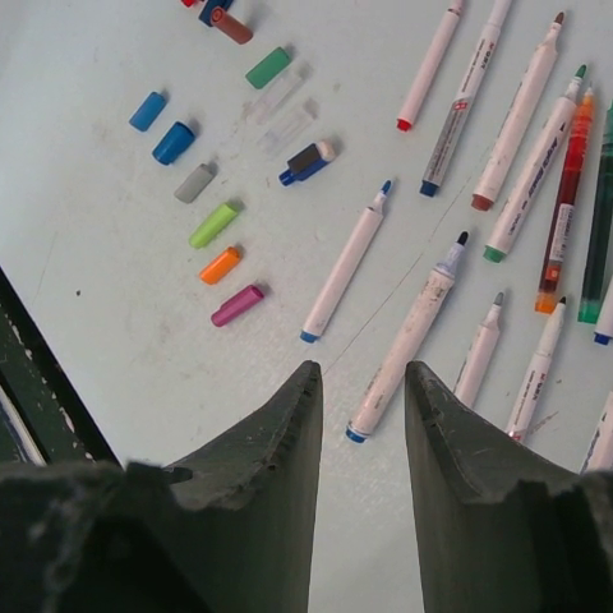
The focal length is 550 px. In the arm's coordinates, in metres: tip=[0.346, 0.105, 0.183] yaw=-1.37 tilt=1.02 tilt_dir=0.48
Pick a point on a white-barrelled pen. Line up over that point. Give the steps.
White-barrelled pen: pixel (342, 271)
Where the gripper would land: (497, 358)
Error right in the picture ≈ -0.091 m
Error up in the picture ≈ 0.054 m
Picture right, in the arm's axes = (cos(yaw), sin(yaw)) = (cos(-1.37), sin(-1.37)) = (0.199, -0.980)
Picture up, in the arm's axes = (-sin(yaw), cos(yaw)) = (0.980, 0.199)
Move = error right × picture right + error up × picture up = -0.091 × (0.199, -0.980) + 0.054 × (0.980, 0.199) = (0.035, 0.100) m
New position = tip + move = (0.346, 0.105) + (0.035, 0.100) = (0.381, 0.205) m
Distance to move = √(0.035² + 0.100²) = 0.106 m
Lined up before moving (within 0.02 m)? 0.106 ≥ 0.02, so no
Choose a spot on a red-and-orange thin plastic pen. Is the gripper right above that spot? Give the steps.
Red-and-orange thin plastic pen: pixel (584, 115)
Where the gripper would land: (497, 358)
Error right in the picture ≈ 0.051 m
Error up in the picture ≈ 0.126 m
Picture right, in the arm's axes = (cos(yaw), sin(yaw)) = (cos(-1.37), sin(-1.37)) = (0.199, -0.980)
Picture up, in the arm's axes = (-sin(yaw), cos(yaw)) = (0.980, 0.199)
Move = error right × picture right + error up × picture up = 0.051 × (0.199, -0.980) + 0.126 × (0.980, 0.199) = (0.134, -0.025) m
New position = tip + move = (0.346, 0.105) + (0.134, -0.025) = (0.480, 0.080) m
Distance to move = √(0.134² + (-0.025)²) = 0.136 m
Lined up (within 0.02 m)? 0.136 ≥ 0.02, so no
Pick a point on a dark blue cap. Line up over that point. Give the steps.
Dark blue cap: pixel (178, 139)
Where the gripper would land: (497, 358)
Error right in the picture ≈ -0.220 m
Error up in the picture ≈ 0.159 m
Picture right, in the arm's axes = (cos(yaw), sin(yaw)) = (cos(-1.37), sin(-1.37)) = (0.199, -0.980)
Picture up, in the arm's axes = (-sin(yaw), cos(yaw)) = (0.980, 0.199)
Move = error right × picture right + error up × picture up = -0.220 × (0.199, -0.980) + 0.159 × (0.980, 0.199) = (0.112, 0.247) m
New position = tip + move = (0.346, 0.105) + (0.112, 0.247) = (0.458, 0.352) m
Distance to move = √(0.112² + 0.247²) = 0.271 m
Lined up before moving (within 0.02 m)? 0.271 ≥ 0.02, so no
